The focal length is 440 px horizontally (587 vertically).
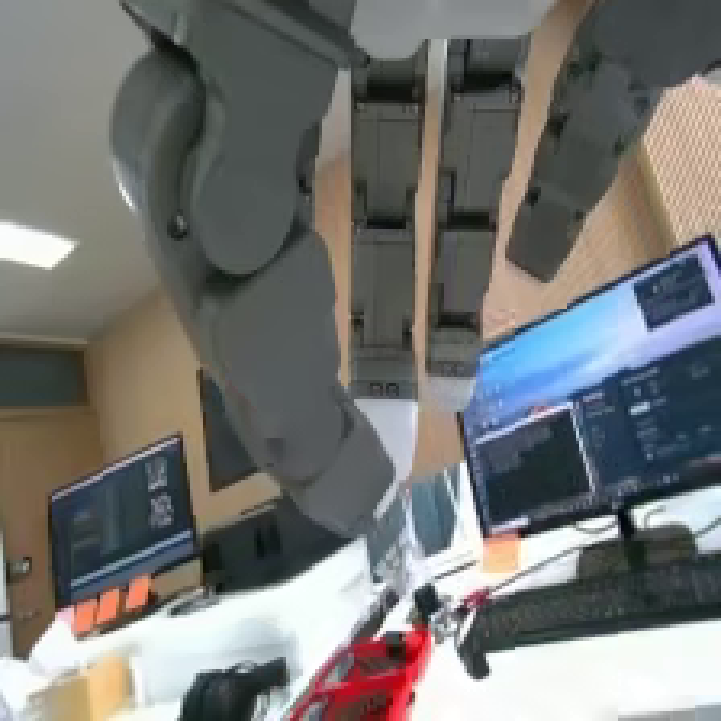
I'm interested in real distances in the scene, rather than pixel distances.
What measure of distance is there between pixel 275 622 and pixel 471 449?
0.525 m

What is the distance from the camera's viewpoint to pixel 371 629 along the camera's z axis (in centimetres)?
115.9

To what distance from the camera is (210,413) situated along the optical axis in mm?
1452

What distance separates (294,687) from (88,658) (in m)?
0.813

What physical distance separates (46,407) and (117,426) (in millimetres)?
519

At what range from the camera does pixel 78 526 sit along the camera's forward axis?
4.983 ft

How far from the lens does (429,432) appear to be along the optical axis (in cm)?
271.3

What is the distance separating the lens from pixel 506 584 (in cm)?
96.2

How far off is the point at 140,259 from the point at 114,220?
15.26 inches

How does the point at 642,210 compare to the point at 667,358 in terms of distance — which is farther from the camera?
the point at 642,210

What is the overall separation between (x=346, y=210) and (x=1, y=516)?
2.901 metres

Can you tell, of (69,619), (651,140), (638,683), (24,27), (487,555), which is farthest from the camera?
(651,140)

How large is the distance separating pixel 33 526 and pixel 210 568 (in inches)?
110.61

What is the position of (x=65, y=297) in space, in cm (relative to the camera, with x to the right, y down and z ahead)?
(-230.0, -35.6, 336.1)

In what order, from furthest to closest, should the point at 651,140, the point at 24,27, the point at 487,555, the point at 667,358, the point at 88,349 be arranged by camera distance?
the point at 88,349
the point at 651,140
the point at 24,27
the point at 487,555
the point at 667,358

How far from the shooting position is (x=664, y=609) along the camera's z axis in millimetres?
618

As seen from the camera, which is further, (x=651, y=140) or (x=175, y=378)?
(x=175, y=378)

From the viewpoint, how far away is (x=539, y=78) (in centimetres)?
259.6

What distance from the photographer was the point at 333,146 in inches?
123.61

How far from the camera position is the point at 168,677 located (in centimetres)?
110.6

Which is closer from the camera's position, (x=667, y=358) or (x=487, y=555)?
(x=667, y=358)

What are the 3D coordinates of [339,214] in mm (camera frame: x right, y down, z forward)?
(-180, -766, 3094)

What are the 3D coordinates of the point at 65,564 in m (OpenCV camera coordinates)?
(-1.020, 0.529, 1.490)
